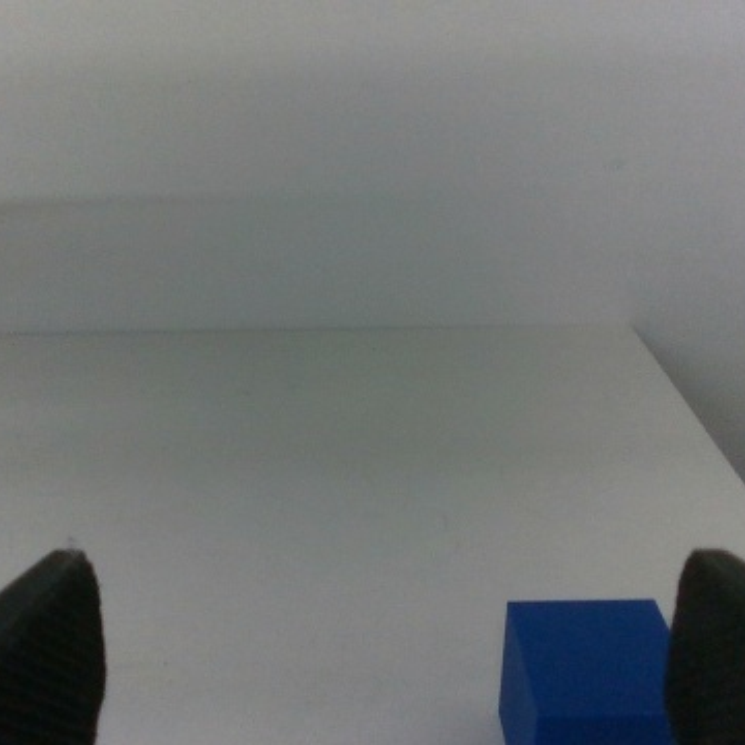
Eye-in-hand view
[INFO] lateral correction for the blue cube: Right
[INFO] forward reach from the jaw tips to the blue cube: 14.4 centimeters
